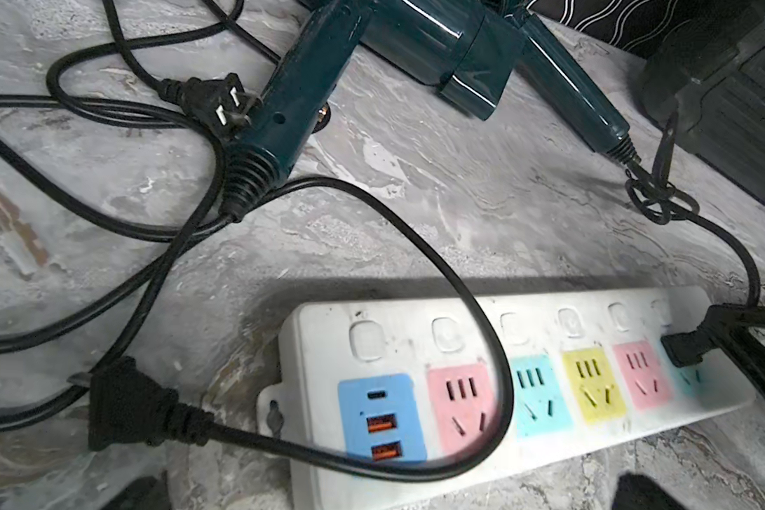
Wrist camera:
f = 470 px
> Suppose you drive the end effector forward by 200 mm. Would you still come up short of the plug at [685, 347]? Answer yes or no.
No
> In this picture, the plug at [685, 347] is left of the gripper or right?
right
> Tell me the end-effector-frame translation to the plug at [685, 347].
175 mm right, 95 mm down, 162 mm forward
